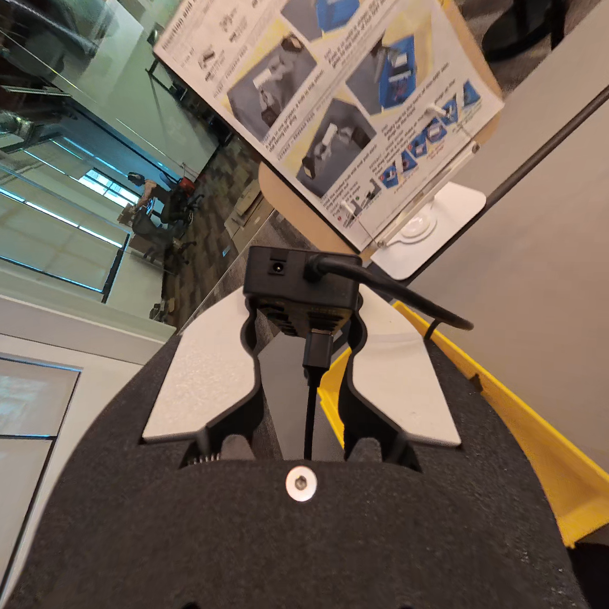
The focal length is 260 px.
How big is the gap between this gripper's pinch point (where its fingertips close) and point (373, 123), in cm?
35.5

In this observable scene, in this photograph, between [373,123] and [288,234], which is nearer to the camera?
[373,123]

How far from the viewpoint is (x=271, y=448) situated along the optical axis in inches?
59.78

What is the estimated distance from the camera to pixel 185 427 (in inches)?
2.45

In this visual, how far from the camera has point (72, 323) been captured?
2.526 meters

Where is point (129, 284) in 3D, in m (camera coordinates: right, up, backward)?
(-2.757, 0.317, -4.027)

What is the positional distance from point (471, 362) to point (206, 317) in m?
0.322

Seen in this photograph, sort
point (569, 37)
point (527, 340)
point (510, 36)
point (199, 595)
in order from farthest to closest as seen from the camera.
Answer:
point (510, 36) > point (569, 37) > point (527, 340) > point (199, 595)

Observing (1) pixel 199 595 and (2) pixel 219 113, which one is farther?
(2) pixel 219 113

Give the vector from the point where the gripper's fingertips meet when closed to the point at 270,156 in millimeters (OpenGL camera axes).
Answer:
(-49, 209, -231)

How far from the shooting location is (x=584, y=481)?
27.9cm

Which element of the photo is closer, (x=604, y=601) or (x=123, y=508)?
(x=123, y=508)

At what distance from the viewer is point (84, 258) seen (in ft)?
12.753

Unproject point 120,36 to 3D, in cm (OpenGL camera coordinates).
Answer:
(-324.8, 474.4, -451.4)

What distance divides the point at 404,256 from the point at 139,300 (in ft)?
14.175

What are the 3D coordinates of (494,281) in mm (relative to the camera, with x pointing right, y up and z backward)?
(312, 37, -419)

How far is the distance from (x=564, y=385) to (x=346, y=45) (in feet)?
1.699

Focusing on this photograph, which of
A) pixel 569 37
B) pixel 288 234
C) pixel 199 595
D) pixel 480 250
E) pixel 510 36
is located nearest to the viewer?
pixel 199 595

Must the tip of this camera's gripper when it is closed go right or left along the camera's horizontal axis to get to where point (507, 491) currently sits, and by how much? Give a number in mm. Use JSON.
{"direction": "right", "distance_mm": 43}

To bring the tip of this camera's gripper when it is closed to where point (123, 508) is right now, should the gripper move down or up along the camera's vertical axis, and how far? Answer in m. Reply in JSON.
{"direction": "down", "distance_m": 0.046}

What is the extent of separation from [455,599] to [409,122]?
1.566 feet

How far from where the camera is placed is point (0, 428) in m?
1.957

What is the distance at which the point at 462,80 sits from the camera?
35.9 cm

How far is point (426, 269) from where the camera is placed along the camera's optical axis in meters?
0.510

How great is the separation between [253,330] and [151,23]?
7.188m

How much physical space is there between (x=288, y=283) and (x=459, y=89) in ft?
1.501

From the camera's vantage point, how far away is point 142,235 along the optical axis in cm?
380.0
